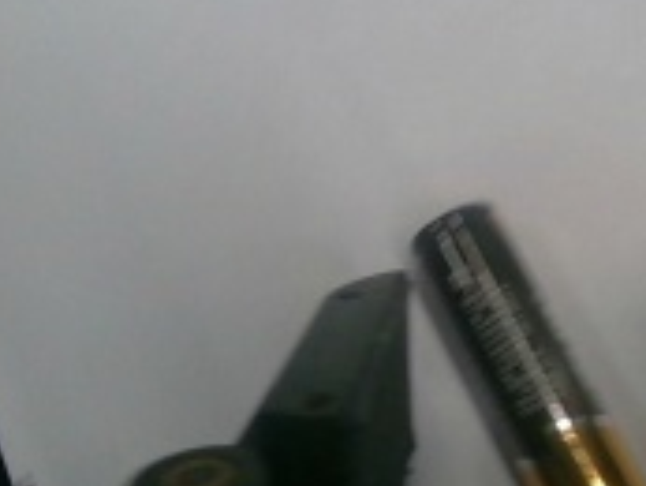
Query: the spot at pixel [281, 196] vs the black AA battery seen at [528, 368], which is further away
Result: spot at pixel [281, 196]
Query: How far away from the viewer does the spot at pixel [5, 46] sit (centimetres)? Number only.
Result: 16.3
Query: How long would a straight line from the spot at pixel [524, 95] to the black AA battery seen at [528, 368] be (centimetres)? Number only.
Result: 4.9
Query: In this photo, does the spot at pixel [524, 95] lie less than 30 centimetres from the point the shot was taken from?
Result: yes
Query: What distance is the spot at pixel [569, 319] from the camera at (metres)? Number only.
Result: 0.119
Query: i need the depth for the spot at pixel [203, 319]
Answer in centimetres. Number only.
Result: 13.8
